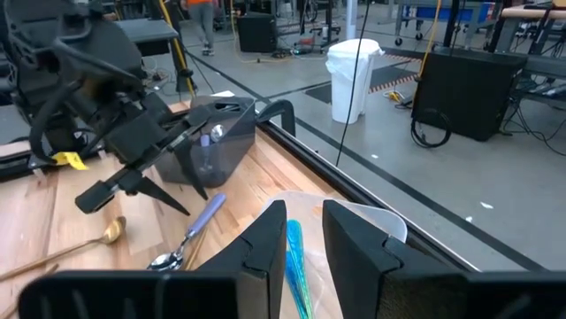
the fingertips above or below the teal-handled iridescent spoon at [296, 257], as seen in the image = above
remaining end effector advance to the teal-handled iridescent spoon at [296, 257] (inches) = 5.8
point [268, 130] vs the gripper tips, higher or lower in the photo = higher
